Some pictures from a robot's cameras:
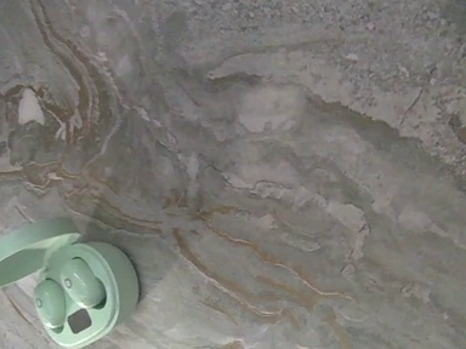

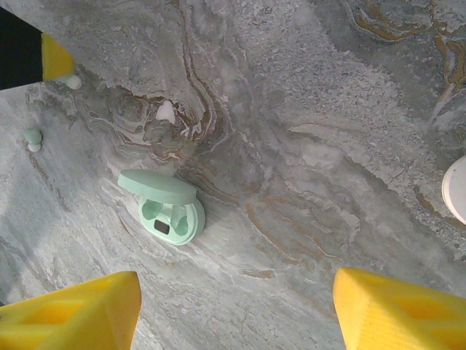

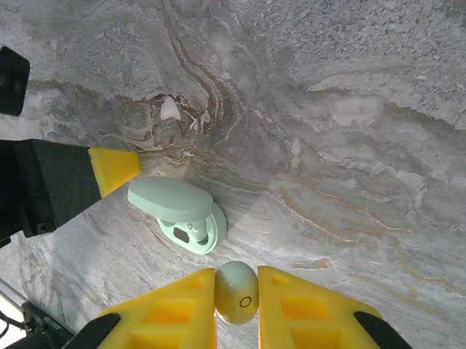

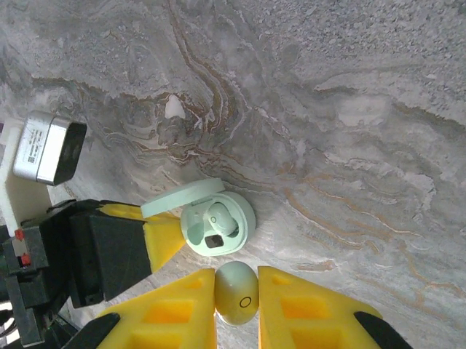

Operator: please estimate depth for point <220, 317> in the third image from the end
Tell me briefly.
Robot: Close to 217 mm.
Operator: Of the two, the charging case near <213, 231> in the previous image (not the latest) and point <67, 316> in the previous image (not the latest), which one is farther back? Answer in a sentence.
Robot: Point <67, 316> in the previous image (not the latest) is the farther one.
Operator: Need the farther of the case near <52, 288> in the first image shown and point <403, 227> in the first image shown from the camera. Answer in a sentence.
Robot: The case near <52, 288> in the first image shown is farther.
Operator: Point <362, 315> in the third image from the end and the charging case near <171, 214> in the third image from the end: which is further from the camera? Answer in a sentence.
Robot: The charging case near <171, 214> in the third image from the end is further.
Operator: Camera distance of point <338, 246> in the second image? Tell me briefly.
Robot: 176 mm from the camera.
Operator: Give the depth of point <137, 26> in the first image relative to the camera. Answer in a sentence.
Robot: It's roughly 188 mm from the lens.
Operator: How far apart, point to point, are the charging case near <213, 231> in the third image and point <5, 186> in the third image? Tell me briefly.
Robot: About 131 mm.
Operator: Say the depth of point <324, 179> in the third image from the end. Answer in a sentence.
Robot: That's 180 mm.
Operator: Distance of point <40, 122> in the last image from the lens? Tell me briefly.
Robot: About 169 mm.
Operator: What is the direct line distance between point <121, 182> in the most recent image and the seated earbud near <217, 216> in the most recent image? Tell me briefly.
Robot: Estimated: 135 mm.
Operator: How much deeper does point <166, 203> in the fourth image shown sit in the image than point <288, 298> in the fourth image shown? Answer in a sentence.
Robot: The gap is 90 mm.
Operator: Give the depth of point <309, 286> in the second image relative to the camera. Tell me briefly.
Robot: About 185 mm from the camera.
